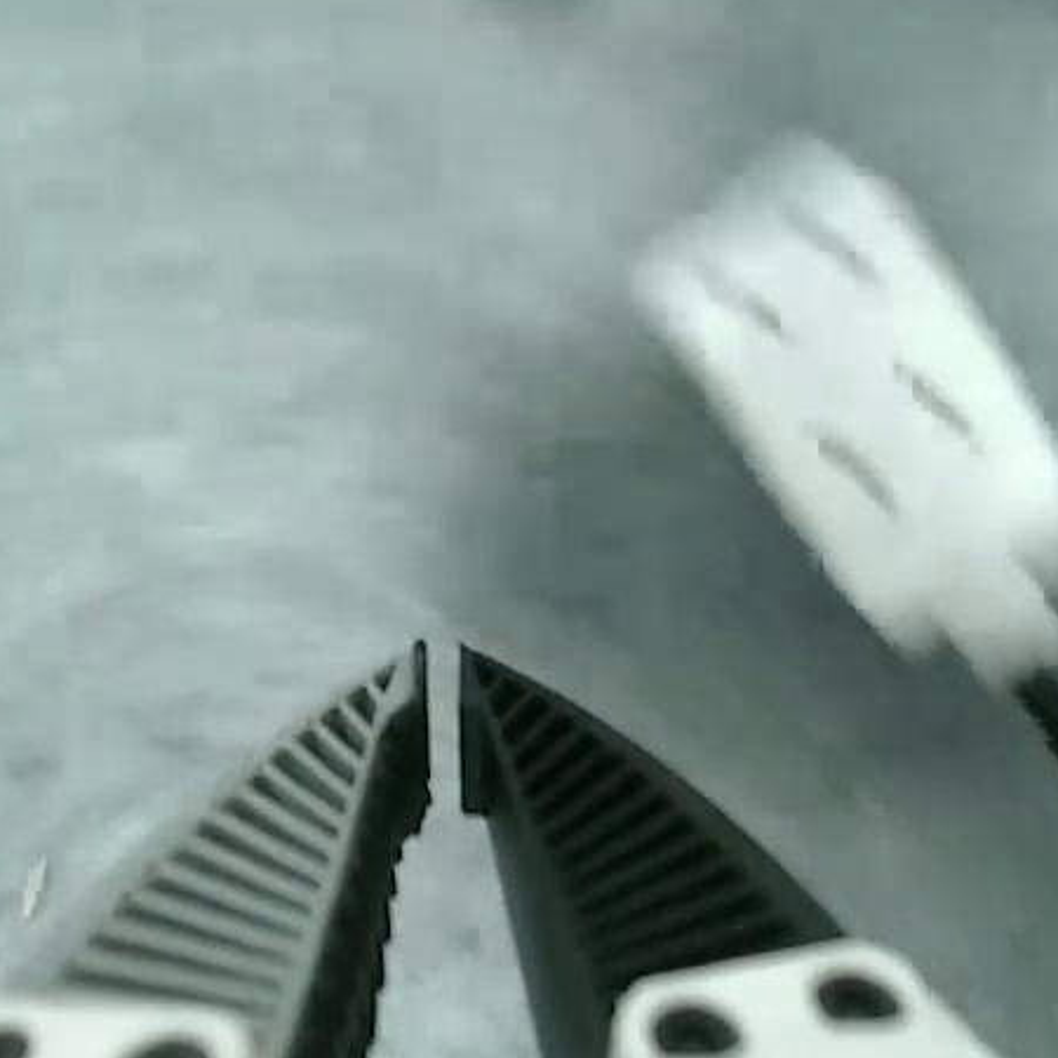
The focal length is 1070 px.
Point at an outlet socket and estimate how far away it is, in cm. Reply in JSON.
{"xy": [864, 398], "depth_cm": 11.1}
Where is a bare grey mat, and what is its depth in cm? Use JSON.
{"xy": [111, 351], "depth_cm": 15.3}
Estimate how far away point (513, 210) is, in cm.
13.5
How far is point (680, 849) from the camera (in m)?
0.09
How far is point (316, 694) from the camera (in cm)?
14.5
